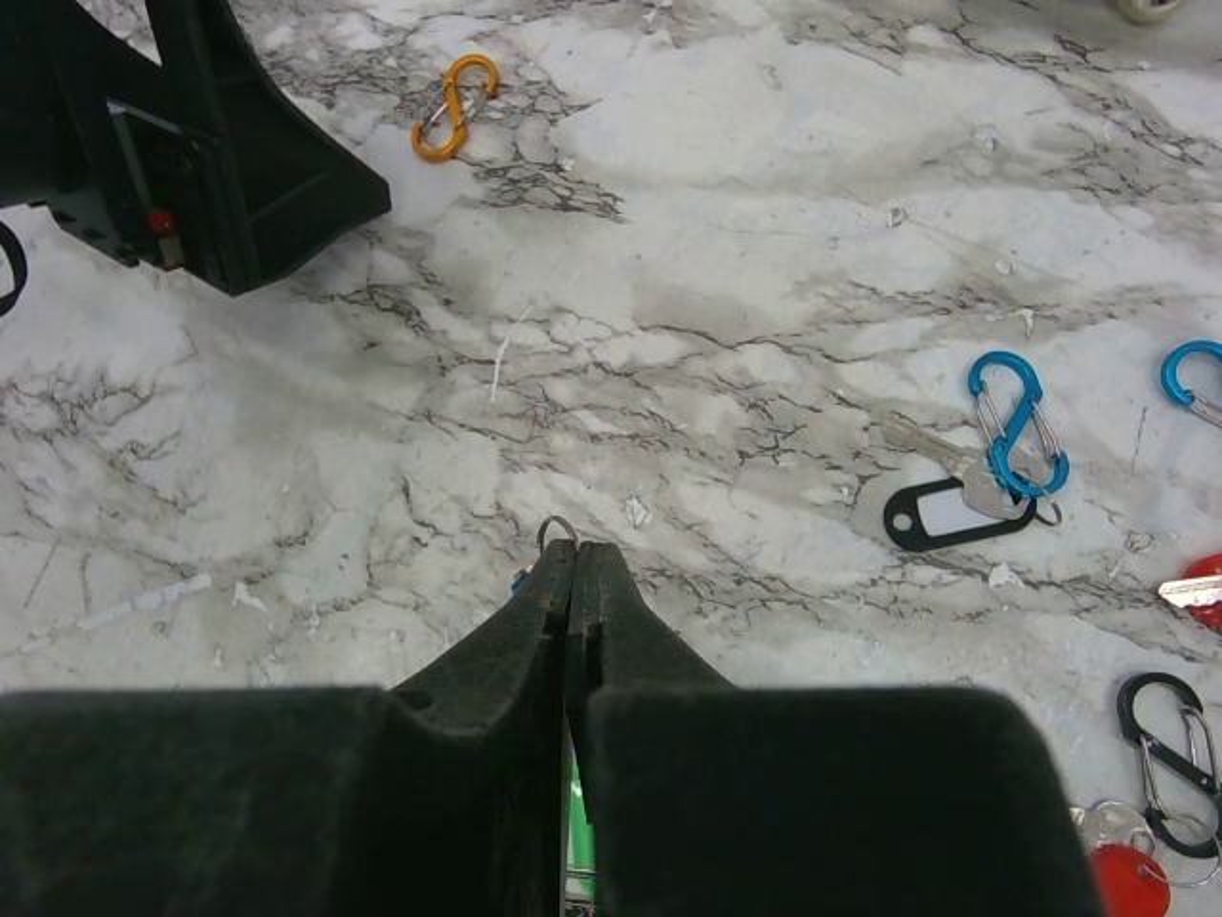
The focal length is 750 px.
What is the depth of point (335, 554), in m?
0.290
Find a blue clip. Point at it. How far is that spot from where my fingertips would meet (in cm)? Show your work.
Where the fingertips would meet: pixel (580, 554), depth ≈ 14.9 cm
Blue clip: pixel (1003, 434), depth ≈ 24.3 cm
Forward = object depth - fingertip depth = 24.3 - 14.9 = 9.4 cm
Right of the fingertips ≈ 13.3 cm
Down from the fingertips ≈ -2.7 cm
Straight-line distance = √(forward² + right² + down²) = √(9.4² + 13.3² + (-2.7)²) = 16.5 cm
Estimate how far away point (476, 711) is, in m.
0.070
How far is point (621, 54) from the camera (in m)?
0.315
